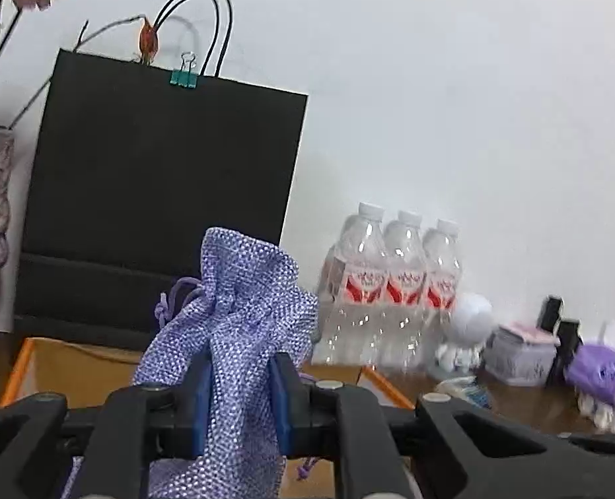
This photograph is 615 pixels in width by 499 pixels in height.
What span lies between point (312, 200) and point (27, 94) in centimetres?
37.2

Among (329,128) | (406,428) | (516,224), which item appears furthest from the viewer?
(516,224)

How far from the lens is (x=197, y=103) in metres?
0.453

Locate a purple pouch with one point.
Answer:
(239, 329)

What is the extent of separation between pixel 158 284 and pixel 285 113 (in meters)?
0.209

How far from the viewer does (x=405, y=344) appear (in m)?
0.684

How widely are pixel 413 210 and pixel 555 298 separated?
1.174 ft

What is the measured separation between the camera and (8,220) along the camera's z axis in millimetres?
449

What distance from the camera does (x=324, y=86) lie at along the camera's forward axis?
0.597m

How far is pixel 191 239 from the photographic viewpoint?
18.51 inches

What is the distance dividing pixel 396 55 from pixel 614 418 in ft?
1.989

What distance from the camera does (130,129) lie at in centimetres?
43.7

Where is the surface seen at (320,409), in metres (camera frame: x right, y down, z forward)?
(0.003, 0.035, 0.104)

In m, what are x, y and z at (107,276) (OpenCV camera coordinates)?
(-0.193, 0.027, 0.450)

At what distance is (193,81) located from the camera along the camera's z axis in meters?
0.450

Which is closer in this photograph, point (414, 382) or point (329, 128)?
point (329, 128)

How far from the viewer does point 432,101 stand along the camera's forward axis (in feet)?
2.146

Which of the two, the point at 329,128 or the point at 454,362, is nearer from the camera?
the point at 329,128
